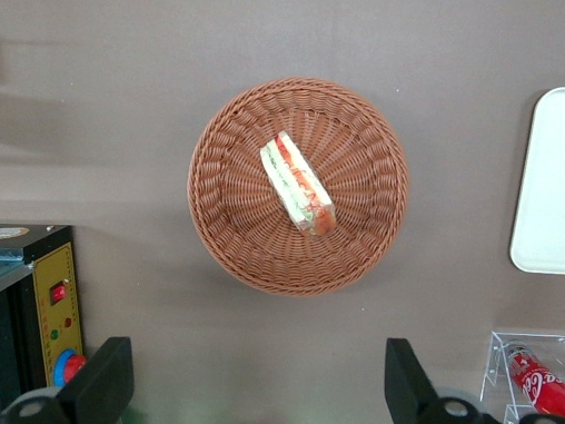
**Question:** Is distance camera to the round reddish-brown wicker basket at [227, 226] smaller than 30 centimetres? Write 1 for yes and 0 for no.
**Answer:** 0

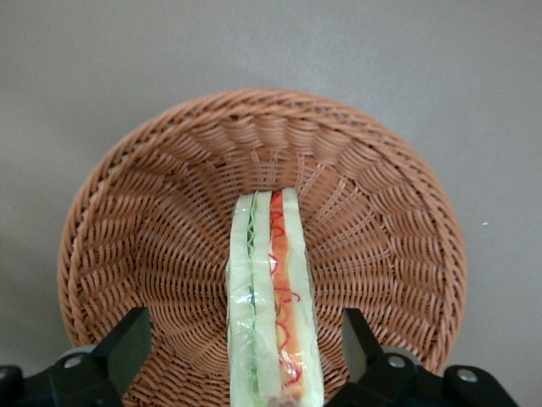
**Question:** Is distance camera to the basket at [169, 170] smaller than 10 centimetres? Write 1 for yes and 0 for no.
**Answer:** 0

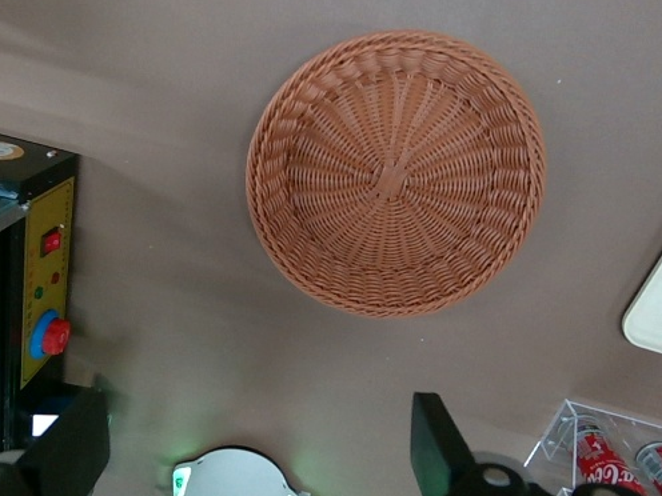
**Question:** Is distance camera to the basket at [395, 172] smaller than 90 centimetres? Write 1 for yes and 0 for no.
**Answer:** 1

